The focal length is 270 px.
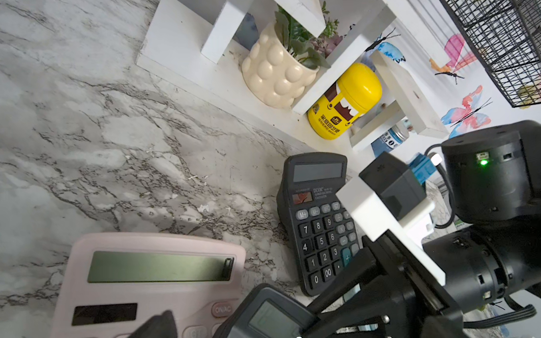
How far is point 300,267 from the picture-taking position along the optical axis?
0.913 ft

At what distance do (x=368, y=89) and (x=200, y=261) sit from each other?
334 millimetres

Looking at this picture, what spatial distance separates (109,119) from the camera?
0.274 m

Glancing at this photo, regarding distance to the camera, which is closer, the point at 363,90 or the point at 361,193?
the point at 361,193

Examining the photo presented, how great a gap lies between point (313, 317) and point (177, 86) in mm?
289

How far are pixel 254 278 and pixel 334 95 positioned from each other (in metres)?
0.288

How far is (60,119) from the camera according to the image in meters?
0.249

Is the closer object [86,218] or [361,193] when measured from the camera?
[361,193]

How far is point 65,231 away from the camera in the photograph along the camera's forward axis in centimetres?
21.1

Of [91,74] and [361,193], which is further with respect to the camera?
[91,74]

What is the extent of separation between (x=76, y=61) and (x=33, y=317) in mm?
216

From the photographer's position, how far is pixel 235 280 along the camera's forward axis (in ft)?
0.740

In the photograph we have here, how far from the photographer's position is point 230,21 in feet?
1.151

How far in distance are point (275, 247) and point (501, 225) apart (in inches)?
8.45

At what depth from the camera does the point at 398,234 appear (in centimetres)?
16.5

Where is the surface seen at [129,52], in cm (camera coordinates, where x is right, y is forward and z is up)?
(-15.8, 33.0, 12.4)

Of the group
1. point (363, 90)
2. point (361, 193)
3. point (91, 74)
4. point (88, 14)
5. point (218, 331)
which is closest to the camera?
point (361, 193)

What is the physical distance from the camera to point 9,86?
9.43 inches

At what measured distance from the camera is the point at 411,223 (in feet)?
0.557

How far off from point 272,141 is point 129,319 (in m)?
0.278

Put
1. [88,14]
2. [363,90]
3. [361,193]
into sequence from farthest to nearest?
1. [363,90]
2. [88,14]
3. [361,193]

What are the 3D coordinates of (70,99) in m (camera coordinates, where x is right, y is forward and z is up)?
(-0.177, 0.263, 0.058)

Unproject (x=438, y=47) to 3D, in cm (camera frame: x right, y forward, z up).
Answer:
(20.7, 31.4, 14.0)
